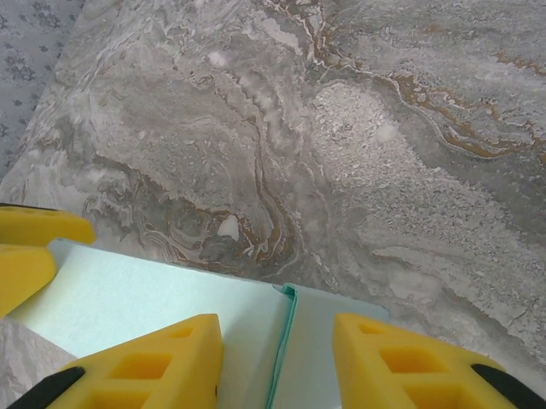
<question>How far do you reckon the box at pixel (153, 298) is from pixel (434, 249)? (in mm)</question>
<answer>About 136 mm.</answer>
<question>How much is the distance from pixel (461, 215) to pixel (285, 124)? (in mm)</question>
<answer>About 137 mm.</answer>
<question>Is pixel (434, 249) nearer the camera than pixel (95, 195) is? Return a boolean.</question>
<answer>True</answer>
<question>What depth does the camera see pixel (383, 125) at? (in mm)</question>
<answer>About 208 mm.</answer>
